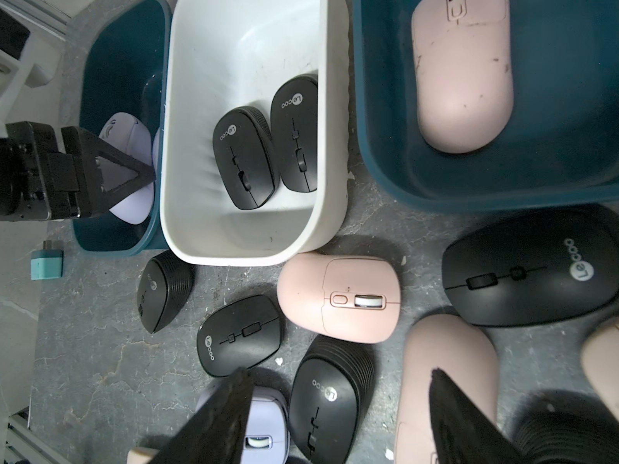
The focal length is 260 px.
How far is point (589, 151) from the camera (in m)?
0.15
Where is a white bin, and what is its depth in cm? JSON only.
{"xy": [244, 45], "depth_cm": 27.7}
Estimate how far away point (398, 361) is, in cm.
19.6
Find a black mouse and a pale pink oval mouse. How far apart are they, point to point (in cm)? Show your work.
Black mouse: at (334, 377), depth ≈ 18.5 cm
Pale pink oval mouse: at (337, 294), depth ≈ 18.3 cm
Gap across the image ≈ 5.6 cm
Depth gap = 18.5 - 18.3 = 0.2 cm
Total distance = √(gap across the image² + depth gap²) = √(5.6² + 0.2²) = 5.6 cm
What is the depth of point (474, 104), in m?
0.16
